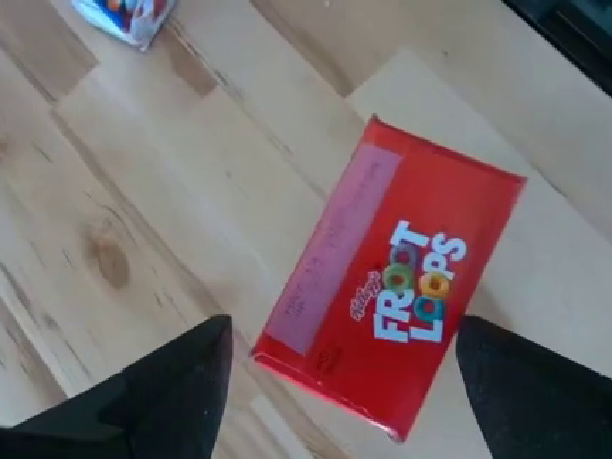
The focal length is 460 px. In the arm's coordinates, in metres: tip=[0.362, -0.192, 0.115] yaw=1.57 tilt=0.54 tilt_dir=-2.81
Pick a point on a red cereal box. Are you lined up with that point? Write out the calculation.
Red cereal box: at (361, 326)
Going straight down, the gripper lands at: (353, 339)
Gap right in the image ≈ 0.002 m
Gap up in the image ≈ 0.003 m
Image right, in the arm's axes = (cos(yaw), sin(yaw)) = (cos(1.57), sin(1.57)) = (0.001, 1.000)
Image up, in the arm's axes = (-sin(yaw), cos(yaw)) = (-1.000, 0.001)
Move = gap right × image right + gap up × image up = 0.002 × (0.001, 1.000) + 0.003 × (-1.000, 0.001) = (-0.003, 0.002) m
Goal = tip + move = (0.362, -0.192) + (-0.003, 0.002) = (0.359, -0.190) m
Length of the move = √((-0.003)² + 0.002²) = 0.004 m
Lined up (within 0.02 m)? 0.004 < 0.02, so yes
